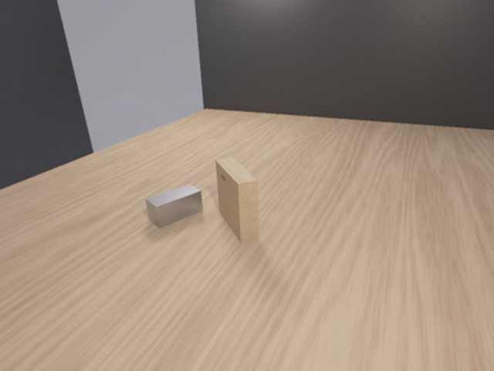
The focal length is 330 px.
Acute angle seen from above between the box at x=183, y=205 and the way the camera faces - 49°
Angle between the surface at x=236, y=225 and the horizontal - 90°
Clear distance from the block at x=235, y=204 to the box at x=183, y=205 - 3 centimetres
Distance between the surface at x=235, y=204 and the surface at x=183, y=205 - 11 centimetres
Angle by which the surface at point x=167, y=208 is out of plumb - 1°
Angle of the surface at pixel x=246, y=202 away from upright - 0°
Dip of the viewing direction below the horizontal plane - 25°
